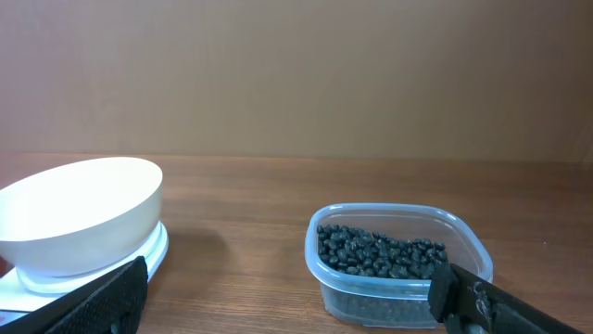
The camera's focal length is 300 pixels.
From the viewpoint of someone looking out from the camera, is the tub at <398, 297> on their right or left?
Answer: Right
The tub at <398, 297> never gets reached by a sideways scan starting at the image centre if the scan goes which way, left or right?
Answer: Left
